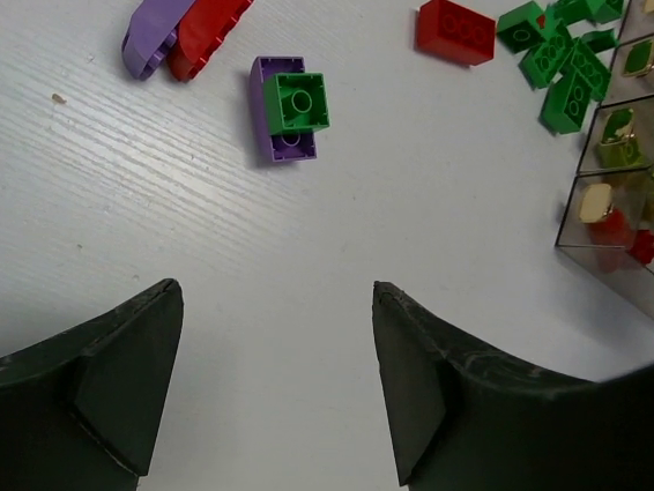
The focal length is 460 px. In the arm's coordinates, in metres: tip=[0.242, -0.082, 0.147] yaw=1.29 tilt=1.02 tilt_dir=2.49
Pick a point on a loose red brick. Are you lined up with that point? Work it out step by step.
Loose red brick: pixel (455, 30)
Spot straight below the gripper: (167, 274)
Offset right in the image: about 0.207 m
Offset up in the image: about 0.182 m
Image right, in the arm's axes = (cos(yaw), sin(yaw)) = (cos(1.29), sin(1.29)) = (0.277, 0.961)
Image up, in the arm's axes = (-sin(yaw), cos(yaw)) = (-0.961, 0.277)
Move = offset right * image right + offset up * image up = 0.207 * (0.277, 0.961) + 0.182 * (-0.961, 0.277) = (-0.118, 0.249) m
Target = tip + move = (0.242, -0.082) + (-0.118, 0.249) = (0.124, 0.167) m
Length of the move = sqrt((-0.118)^2 + 0.249^2) = 0.276 m
Lined up (within 0.02 m)? 0.276 >= 0.02, so no
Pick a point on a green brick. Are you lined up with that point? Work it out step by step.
Green brick: pixel (298, 102)
Spot straight below the gripper: (167, 274)
Offset right in the image: about 0.066 m
Offset up in the image: about 0.102 m
Image right, in the arm's axes = (cos(yaw), sin(yaw)) = (cos(1.29), sin(1.29)) = (0.277, 0.961)
Image up, in the arm's axes = (-sin(yaw), cos(yaw)) = (-0.961, 0.277)
Move = offset right * image right + offset up * image up = 0.066 * (0.277, 0.961) + 0.102 * (-0.961, 0.277) = (-0.080, 0.092) m
Target = tip + move = (0.242, -0.082) + (-0.080, 0.092) = (0.162, 0.010) m
Length of the move = sqrt((-0.080)^2 + 0.092^2) = 0.122 m
Lined up (within 0.02 m)? 0.122 >= 0.02, so no
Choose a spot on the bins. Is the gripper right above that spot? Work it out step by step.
Bins: pixel (624, 280)
Spot straight below the gripper: (167, 274)
Offset right in the image: about 0.439 m
Offset up in the image: about -0.015 m
Image right, in the arm's axes = (cos(yaw), sin(yaw)) = (cos(1.29), sin(1.29)) = (0.277, 0.961)
Image up, in the arm's axes = (-sin(yaw), cos(yaw)) = (-0.961, 0.277)
Move = offset right * image right + offset up * image up = 0.439 * (0.277, 0.961) + (-0.015) * (-0.961, 0.277) = (0.136, 0.418) m
Target = tip + move = (0.242, -0.082) + (0.136, 0.418) = (0.378, 0.336) m
Length of the move = sqrt(0.136^2 + 0.418^2) = 0.440 m
Lined up (within 0.02 m)? 0.440 >= 0.02, so no
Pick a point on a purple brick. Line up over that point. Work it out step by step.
Purple brick: pixel (291, 147)
Spot straight below the gripper: (167, 274)
Offset right in the image: about 0.071 m
Offset up in the image: about 0.079 m
Image right, in the arm's axes = (cos(yaw), sin(yaw)) = (cos(1.29), sin(1.29)) = (0.277, 0.961)
Image up, in the arm's axes = (-sin(yaw), cos(yaw)) = (-0.961, 0.277)
Move = offset right * image right + offset up * image up = 0.071 * (0.277, 0.961) + 0.079 * (-0.961, 0.277) = (-0.056, 0.090) m
Target = tip + move = (0.242, -0.082) + (-0.056, 0.090) = (0.186, 0.008) m
Length of the move = sqrt((-0.056)^2 + 0.090^2) = 0.106 m
Already lined up (within 0.02 m)? 0.106 >= 0.02, so no
